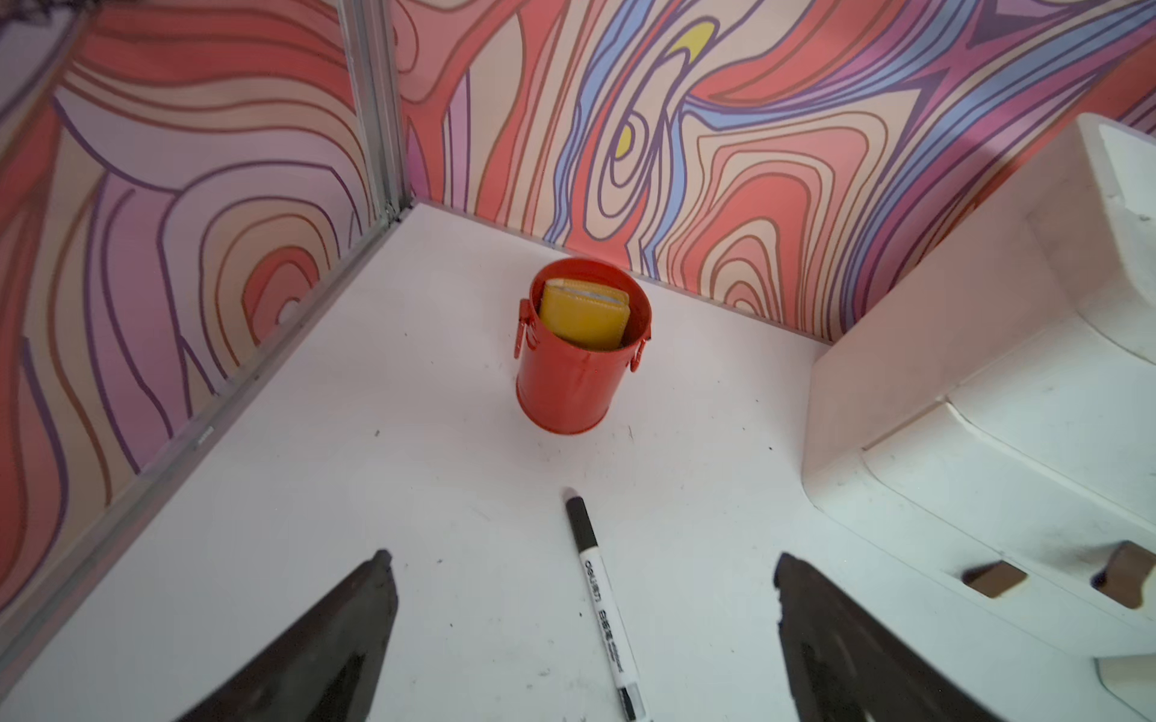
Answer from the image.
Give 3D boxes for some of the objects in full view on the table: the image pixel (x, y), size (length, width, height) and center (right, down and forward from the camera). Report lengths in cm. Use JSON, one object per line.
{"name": "red metal bucket", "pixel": [563, 387], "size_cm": [9.3, 9.0, 9.9], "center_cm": [-0.2, 0.1, 34.5]}

